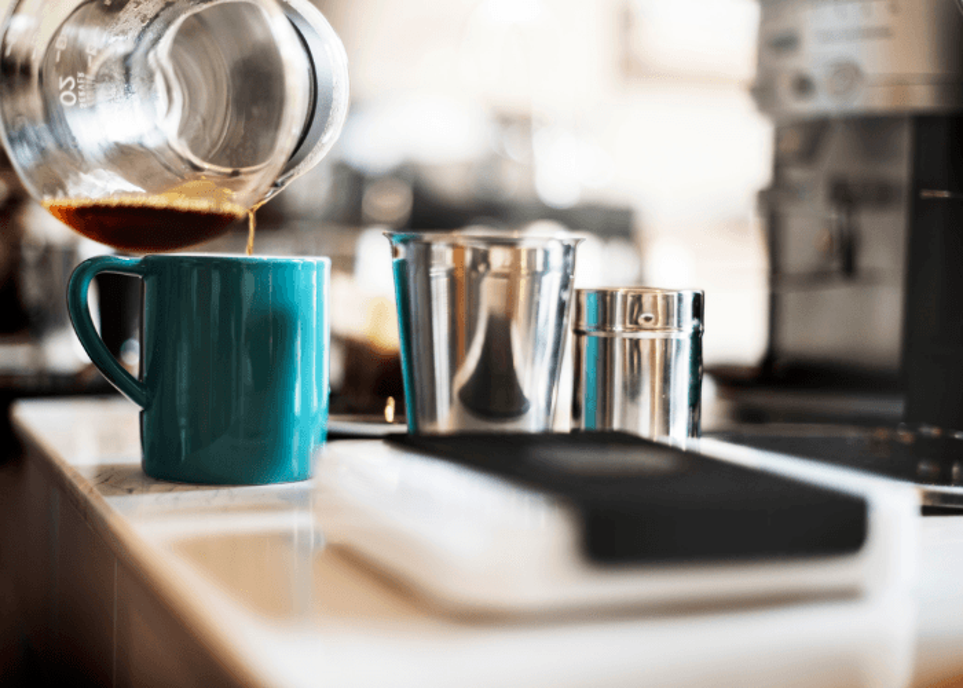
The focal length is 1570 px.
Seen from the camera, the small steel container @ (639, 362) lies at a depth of 72.9 centimeters.
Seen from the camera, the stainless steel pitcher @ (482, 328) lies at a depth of 71.9 centimeters.
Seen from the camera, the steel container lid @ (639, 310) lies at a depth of 72.9 centimeters.
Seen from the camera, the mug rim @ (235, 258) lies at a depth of 72.1 centimeters.
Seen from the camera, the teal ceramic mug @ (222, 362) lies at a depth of 71.8 centimeters.
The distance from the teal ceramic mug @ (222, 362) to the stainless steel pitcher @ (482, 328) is 12.0 centimeters.
